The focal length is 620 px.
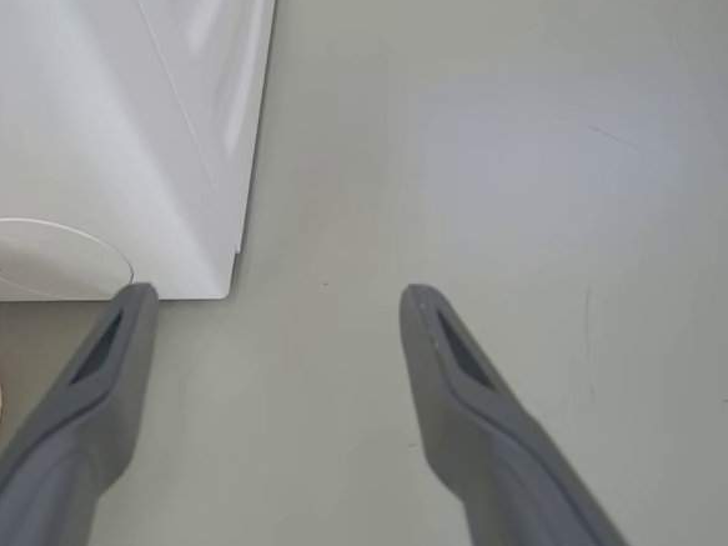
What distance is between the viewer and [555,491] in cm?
7.4

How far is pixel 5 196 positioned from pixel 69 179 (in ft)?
0.156

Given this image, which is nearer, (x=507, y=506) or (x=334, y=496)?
(x=507, y=506)

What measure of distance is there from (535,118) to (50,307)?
40.4cm

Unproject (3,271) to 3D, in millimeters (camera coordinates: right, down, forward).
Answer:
(-241, 2, 387)

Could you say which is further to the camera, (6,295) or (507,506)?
(6,295)

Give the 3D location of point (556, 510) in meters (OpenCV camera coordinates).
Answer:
(0.020, 0.025, 0.072)

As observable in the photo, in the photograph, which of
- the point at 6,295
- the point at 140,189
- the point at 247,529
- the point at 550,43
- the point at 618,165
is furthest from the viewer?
the point at 550,43

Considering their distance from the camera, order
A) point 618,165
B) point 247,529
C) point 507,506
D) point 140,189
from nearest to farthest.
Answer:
point 507,506 → point 140,189 → point 247,529 → point 618,165

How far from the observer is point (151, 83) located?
27.9cm

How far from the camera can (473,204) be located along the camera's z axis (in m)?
0.469

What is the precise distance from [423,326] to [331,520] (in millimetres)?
302

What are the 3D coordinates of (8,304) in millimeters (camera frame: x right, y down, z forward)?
(-273, 27, 449)

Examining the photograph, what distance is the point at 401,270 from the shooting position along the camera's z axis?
44.5 cm

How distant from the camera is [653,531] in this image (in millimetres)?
361

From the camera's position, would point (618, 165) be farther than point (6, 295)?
Yes

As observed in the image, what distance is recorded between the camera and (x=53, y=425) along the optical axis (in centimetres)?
7.3

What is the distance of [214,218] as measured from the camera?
0.381 m

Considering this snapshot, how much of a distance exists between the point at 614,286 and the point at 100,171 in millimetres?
325

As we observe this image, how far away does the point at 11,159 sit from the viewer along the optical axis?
28.5 cm

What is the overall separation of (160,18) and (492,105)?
0.306 m

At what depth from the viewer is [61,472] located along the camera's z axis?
0.224 feet

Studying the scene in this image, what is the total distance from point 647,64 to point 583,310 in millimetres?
235
